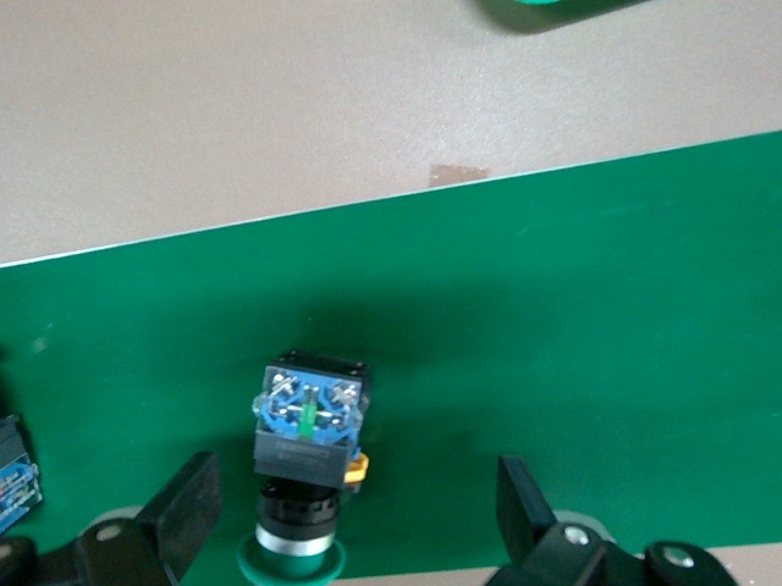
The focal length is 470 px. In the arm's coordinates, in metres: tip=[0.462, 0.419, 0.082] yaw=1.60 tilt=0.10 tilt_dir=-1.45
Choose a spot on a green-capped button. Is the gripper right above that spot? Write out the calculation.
Green-capped button: pixel (307, 421)
Where the gripper would land: (371, 440)
Offset right in the image ≈ -0.016 m
Offset up in the image ≈ 0.019 m
Image right, in the arm's axes = (cos(yaw), sin(yaw)) = (cos(1.60), sin(1.60)) = (-0.029, 1.000)
Image up, in the arm's axes = (-sin(yaw), cos(yaw)) = (-1.000, -0.029)
Move = offset right × image right + offset up × image up = -0.016 × (-0.029, 1.000) + 0.019 × (-1.000, -0.029) = (-0.019, -0.017) m
New position = tip + move = (0.462, 0.419) + (-0.019, -0.017) = (0.443, 0.402) m
Distance to move = √((-0.019)² + (-0.017)²) = 0.025 m
Lined up (within 0.02 m)? 0.025 ≥ 0.02, so no
